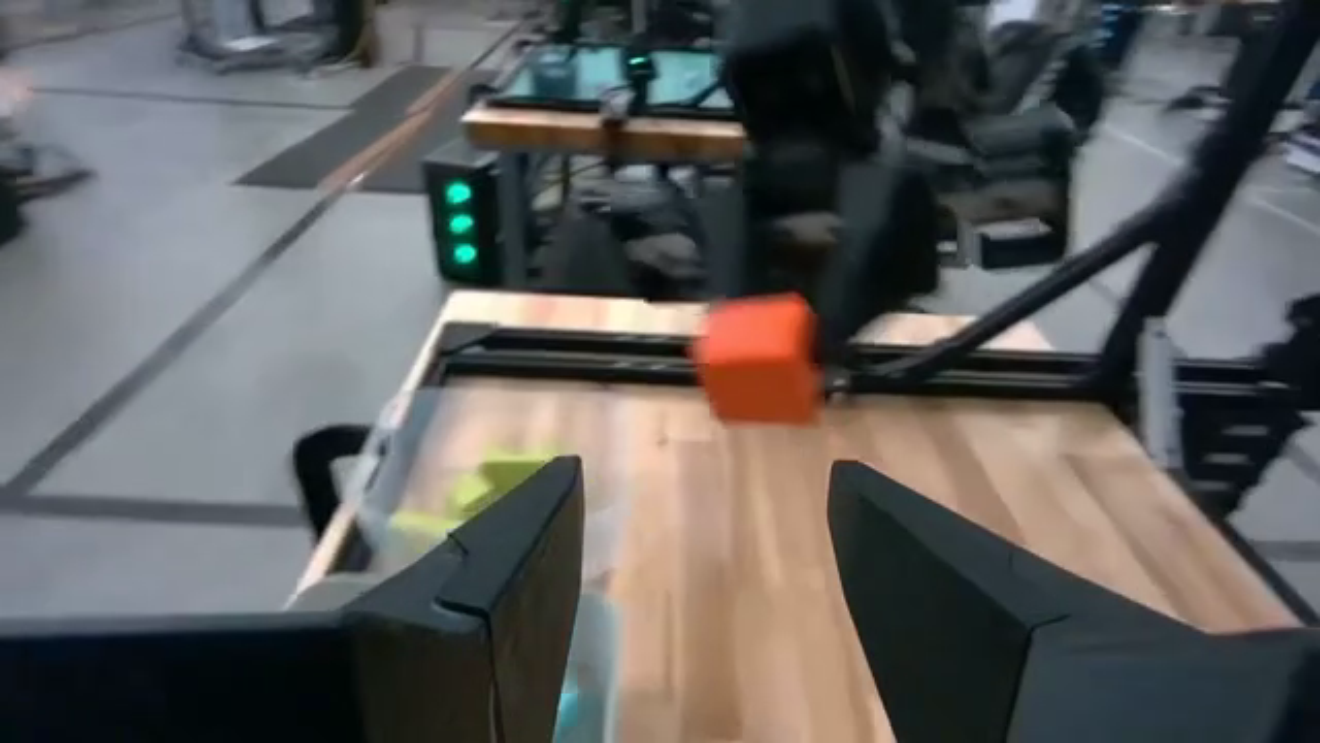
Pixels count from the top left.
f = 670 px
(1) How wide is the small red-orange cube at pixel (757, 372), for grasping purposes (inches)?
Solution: To fit around the small red-orange cube at pixel (757, 372), the fingers should spread 1.4in.
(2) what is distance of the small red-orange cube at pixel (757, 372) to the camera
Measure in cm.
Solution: The small red-orange cube at pixel (757, 372) sits 21.7cm from the camera.
